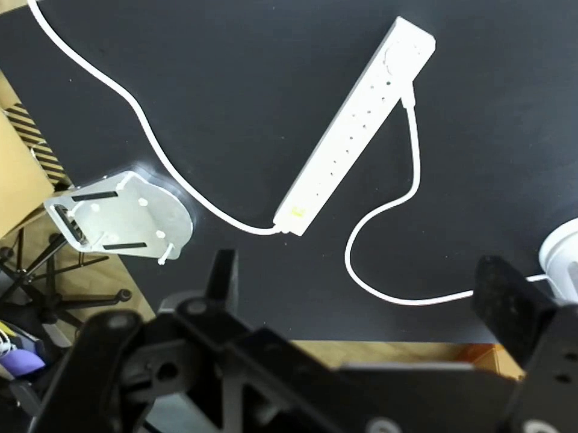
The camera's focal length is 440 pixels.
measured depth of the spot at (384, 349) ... 202.2 cm.
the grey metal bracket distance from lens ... 75.8 cm.
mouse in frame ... No.
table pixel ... (261, 119)
